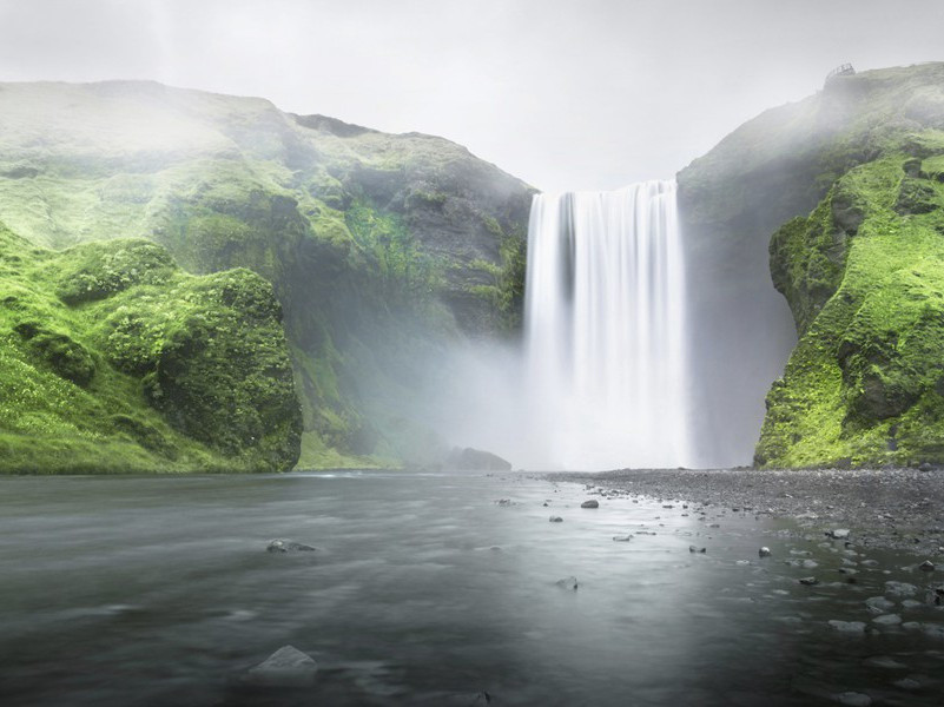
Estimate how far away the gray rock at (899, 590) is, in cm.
710.4
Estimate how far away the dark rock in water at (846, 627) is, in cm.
569.5
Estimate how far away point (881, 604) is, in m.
6.45
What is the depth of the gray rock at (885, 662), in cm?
481.2
